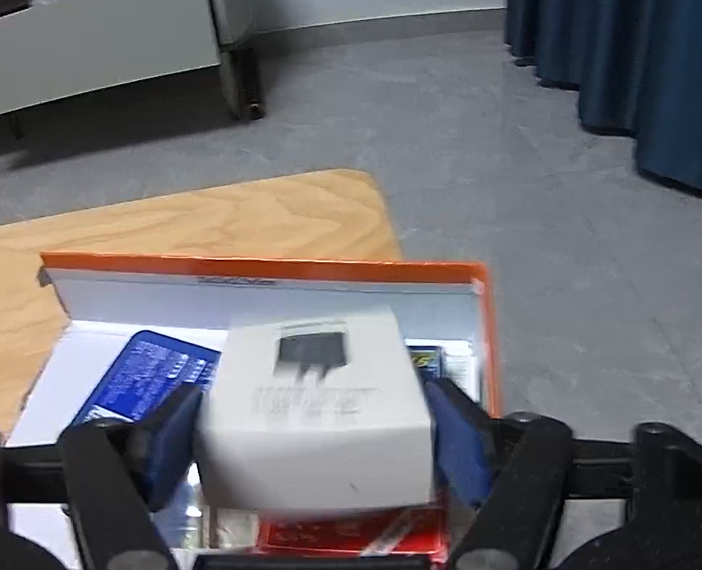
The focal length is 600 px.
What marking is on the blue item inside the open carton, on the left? Small white printed text
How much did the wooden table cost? The photo can't show what the table cost.
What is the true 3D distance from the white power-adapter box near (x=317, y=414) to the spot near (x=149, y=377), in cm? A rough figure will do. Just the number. 14
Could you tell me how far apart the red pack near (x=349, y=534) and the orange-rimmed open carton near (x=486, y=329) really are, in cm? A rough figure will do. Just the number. 11
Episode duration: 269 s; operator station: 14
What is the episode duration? The episode duration is 269 s.
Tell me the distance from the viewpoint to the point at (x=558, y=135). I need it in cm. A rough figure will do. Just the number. 116
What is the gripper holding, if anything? A white box with a dark device pictured on it
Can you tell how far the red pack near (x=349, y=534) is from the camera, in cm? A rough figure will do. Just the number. 15
